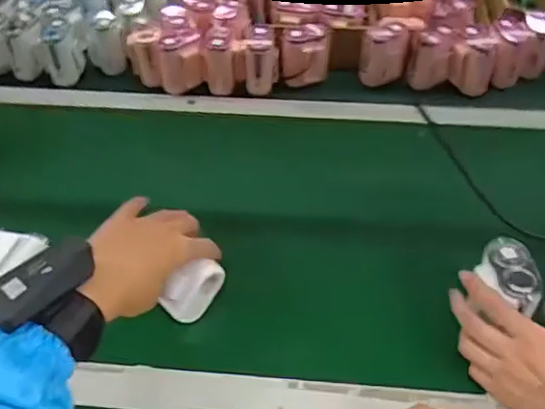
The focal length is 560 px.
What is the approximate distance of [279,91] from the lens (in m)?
0.883

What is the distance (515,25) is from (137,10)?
1.953 feet

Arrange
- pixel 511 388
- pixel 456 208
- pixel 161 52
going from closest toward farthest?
1. pixel 511 388
2. pixel 456 208
3. pixel 161 52

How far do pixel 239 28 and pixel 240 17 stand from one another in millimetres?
31

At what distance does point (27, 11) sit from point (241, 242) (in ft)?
1.748

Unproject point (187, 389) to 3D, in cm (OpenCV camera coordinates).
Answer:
(-7.6, 16.6, 49.9)

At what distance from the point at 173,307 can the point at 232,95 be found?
0.413 meters

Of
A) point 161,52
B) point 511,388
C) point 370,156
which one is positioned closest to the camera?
point 511,388

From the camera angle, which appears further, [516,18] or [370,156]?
[516,18]

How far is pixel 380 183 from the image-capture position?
699 mm

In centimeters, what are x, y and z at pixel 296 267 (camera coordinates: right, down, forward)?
(3.0, 7.9, 69.7)

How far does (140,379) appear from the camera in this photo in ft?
1.670

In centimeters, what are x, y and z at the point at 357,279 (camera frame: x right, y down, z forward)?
(10.3, 9.1, 67.5)

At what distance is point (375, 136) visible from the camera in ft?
2.365

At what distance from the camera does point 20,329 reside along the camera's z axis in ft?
1.144

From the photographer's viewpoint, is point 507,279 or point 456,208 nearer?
point 507,279

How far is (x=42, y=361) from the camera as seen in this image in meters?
0.347

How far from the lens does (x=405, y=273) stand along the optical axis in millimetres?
658

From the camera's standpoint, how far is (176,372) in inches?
20.30

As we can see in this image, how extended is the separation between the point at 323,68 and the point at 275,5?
13.5 cm

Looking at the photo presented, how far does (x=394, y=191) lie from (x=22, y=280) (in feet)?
1.531

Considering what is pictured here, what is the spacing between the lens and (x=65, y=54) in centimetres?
83.7

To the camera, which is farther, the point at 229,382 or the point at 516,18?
the point at 516,18
